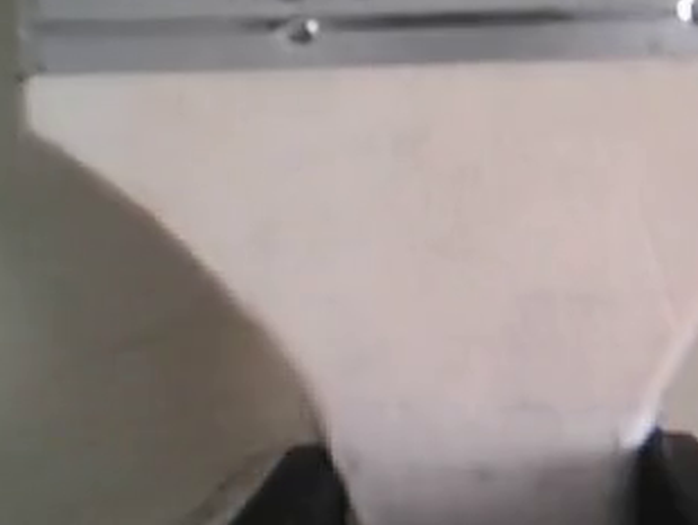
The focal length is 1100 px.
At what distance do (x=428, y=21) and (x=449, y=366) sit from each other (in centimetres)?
3.2

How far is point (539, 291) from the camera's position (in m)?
0.10

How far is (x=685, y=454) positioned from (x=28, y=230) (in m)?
0.08

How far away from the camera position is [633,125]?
9.8 centimetres

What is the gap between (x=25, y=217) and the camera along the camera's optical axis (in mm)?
139

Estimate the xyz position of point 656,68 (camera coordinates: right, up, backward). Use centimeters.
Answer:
(2.7, 1.7, -9.7)

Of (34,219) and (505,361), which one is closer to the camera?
(505,361)

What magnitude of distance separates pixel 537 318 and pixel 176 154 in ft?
0.12

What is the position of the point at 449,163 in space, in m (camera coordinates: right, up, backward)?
(0.009, 0.009, -0.100)

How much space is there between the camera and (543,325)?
10.2 cm

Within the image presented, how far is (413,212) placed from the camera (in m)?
0.10

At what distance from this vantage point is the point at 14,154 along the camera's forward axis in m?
0.14

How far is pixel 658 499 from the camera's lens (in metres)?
0.10

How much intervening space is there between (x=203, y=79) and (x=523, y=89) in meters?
0.03

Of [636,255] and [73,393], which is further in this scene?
[73,393]

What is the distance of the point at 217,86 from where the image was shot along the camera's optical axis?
0.330ft

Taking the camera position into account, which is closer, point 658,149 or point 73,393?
point 658,149

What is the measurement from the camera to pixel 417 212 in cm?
10.1

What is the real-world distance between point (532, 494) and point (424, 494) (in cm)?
1.0

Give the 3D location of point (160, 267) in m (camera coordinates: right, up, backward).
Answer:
(-0.023, 0.000, -0.138)
